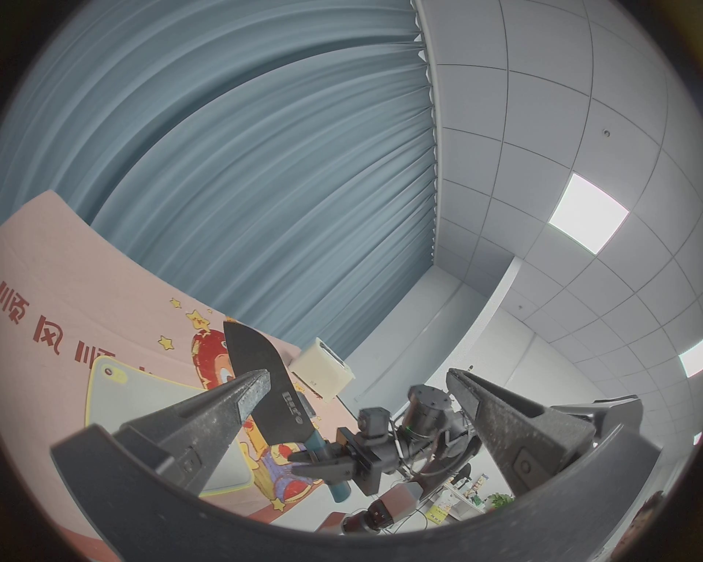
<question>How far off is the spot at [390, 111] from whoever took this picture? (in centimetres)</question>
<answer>About 111 cm.</answer>
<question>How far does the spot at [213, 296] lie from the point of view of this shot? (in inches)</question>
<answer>About 41 in.</answer>
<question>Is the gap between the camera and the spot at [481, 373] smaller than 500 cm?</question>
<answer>Yes.</answer>
